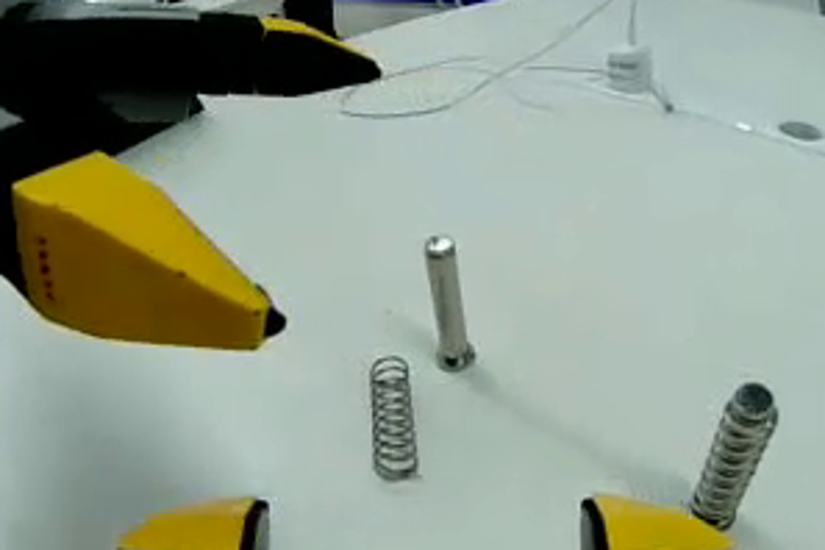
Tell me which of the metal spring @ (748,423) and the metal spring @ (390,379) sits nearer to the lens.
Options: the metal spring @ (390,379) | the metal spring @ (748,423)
the metal spring @ (748,423)
